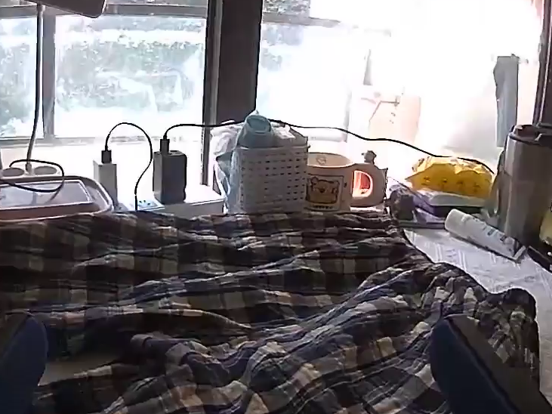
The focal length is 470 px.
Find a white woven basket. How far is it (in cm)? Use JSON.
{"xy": [270, 175], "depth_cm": 60.3}
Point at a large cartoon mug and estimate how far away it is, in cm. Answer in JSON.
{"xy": [337, 182], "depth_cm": 65.1}
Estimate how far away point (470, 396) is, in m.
0.09
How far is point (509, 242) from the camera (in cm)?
54.6
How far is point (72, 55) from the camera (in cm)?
73.3
